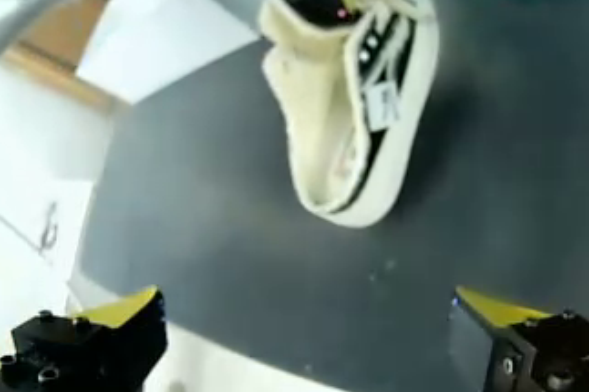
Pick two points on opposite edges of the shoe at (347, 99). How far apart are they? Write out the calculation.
Physical span ≈ 13.4 cm
Endpoints: (283, 117), (435, 76)
Apparent span = √((435 − 283)² + (117 − 76)²) = 157 px
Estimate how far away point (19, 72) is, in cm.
115.9
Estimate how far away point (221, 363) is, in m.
1.292
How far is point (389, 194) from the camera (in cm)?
29.9
